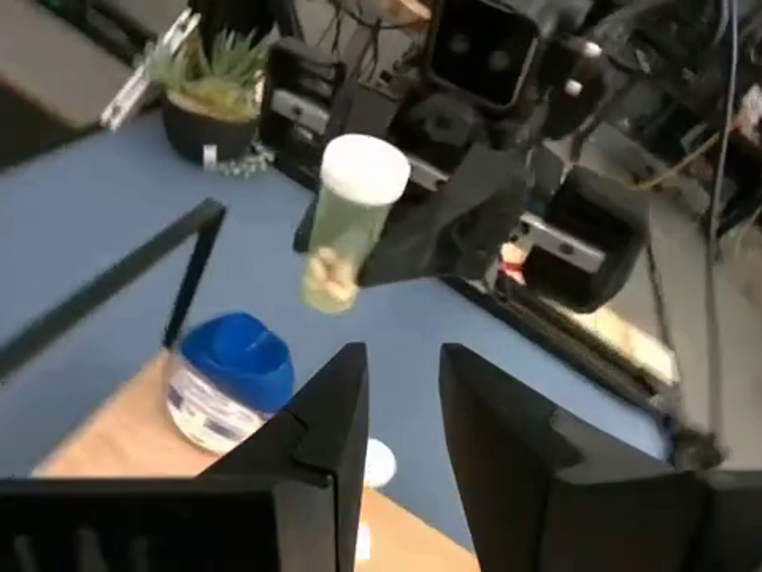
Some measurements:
[request] If I slice the image with a vertical cut through the gripper, which piece, left or right, would contain the blue bottle at x=230, y=378?
[reply] Left
[request] Could the gripper sweep through the whole right half of the photo and hit the blue bottle at x=230, y=378?
[reply] No
